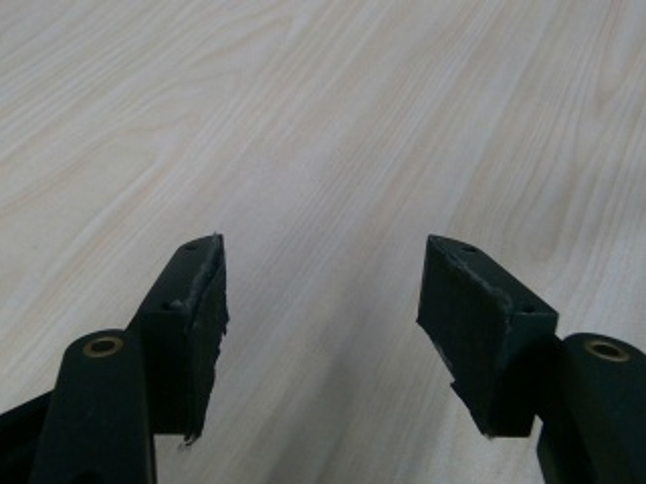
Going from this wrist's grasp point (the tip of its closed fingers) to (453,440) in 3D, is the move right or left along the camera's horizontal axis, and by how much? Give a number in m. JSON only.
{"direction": "right", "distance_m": 0.039}

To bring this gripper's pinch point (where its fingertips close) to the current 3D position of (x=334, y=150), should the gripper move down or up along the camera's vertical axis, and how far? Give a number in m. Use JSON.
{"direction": "up", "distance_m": 0.049}

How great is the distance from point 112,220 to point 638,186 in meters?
0.221

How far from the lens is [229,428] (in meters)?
0.134

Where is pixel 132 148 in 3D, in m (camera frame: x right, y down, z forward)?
(-0.087, -0.043, 0.193)

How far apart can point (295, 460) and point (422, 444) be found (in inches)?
1.53

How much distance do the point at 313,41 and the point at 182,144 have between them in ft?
0.324

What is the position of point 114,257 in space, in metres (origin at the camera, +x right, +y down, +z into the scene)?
(-0.081, 0.006, 0.163)

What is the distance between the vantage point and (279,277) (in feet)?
0.534

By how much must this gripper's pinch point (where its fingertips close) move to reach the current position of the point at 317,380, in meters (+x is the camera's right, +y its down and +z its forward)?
(-0.002, 0.038, 0.030)

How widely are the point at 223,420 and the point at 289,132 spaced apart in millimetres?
127

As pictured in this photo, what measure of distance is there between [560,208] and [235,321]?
0.139m

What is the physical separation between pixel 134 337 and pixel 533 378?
6.7cm

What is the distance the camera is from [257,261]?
165 mm

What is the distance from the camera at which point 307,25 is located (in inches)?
9.78

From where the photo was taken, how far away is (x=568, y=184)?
0.195 meters

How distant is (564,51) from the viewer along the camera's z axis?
0.245 metres

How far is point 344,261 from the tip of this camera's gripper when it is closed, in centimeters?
5.4

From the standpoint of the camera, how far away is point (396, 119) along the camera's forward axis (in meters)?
0.210

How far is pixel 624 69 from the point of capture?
0.782ft

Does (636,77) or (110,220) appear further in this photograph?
(636,77)

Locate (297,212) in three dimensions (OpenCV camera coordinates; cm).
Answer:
(-1.1, -1.2, 17.9)

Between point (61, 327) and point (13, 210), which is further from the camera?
point (13, 210)

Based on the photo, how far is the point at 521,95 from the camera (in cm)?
22.4

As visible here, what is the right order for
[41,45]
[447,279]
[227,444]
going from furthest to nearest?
1. [41,45]
2. [227,444]
3. [447,279]

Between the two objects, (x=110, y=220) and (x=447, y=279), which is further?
(x=110, y=220)

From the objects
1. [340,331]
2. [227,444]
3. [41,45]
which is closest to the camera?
[227,444]
